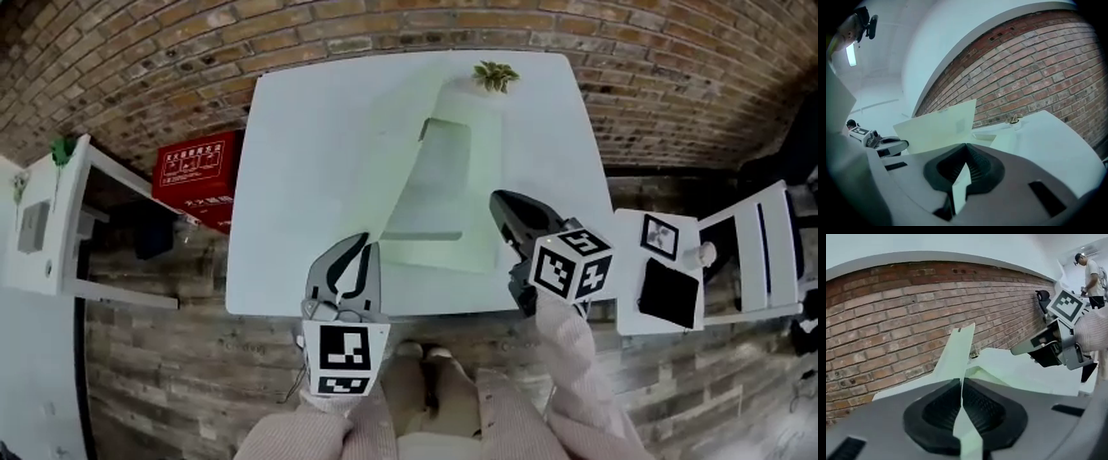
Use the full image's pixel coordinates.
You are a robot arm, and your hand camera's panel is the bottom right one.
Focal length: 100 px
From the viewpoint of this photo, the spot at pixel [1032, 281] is 1245 mm away.
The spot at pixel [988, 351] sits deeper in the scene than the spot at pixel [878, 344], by 282 mm.
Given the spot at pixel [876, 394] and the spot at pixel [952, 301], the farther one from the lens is the spot at pixel [952, 301].
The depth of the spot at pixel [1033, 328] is 1211 mm.
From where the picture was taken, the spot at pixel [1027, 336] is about 1125 mm away.
